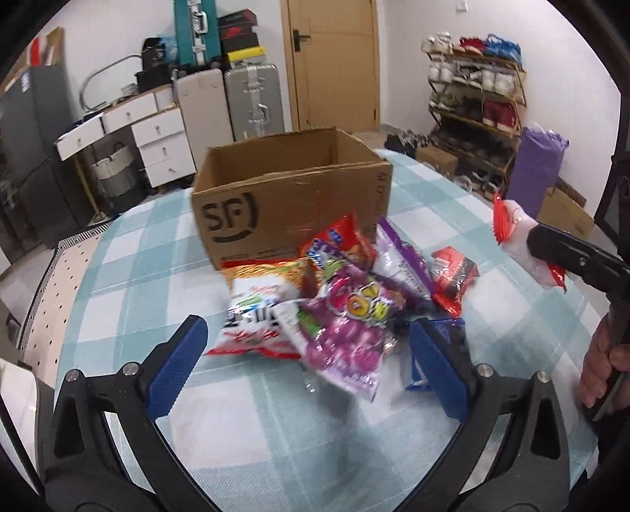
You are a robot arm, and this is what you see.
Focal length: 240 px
* **the point at (161, 110) depth (from camera):** 114.9 cm
* **the point at (465, 252) range from camera:** 26.0 cm
* **measured depth of the point at (185, 257):** 29.0 cm
